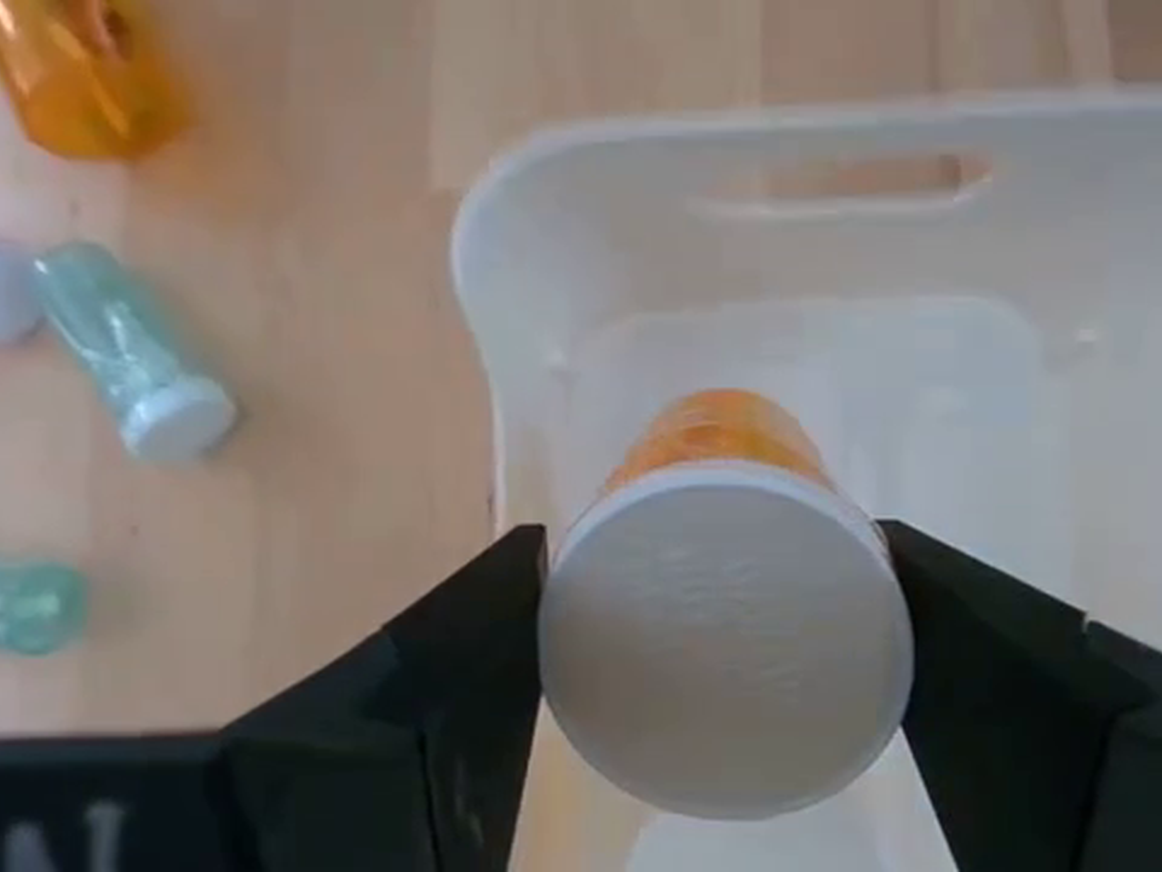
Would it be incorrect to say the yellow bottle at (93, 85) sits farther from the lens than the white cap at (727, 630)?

No

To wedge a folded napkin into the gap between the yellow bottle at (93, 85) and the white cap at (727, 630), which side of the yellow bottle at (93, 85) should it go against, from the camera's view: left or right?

Right

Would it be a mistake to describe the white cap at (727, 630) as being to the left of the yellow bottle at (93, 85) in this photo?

Yes

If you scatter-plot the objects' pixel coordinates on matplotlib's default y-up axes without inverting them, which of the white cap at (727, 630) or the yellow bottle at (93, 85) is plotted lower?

The yellow bottle

